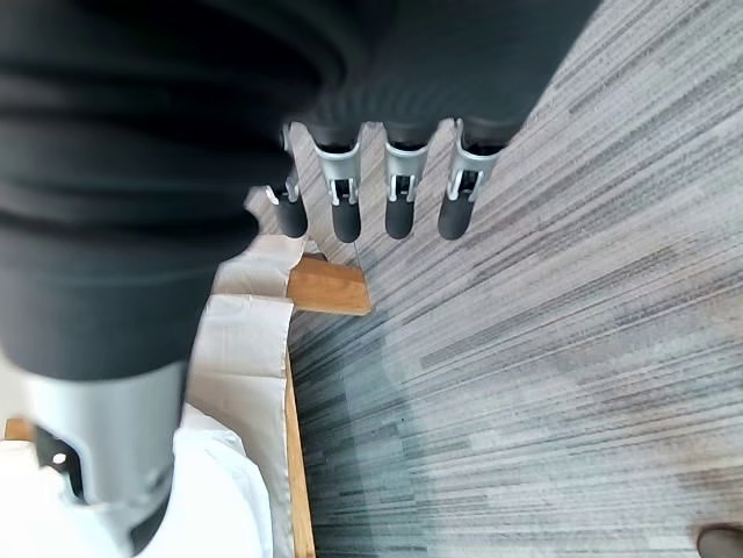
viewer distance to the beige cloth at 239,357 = 0.633 metres
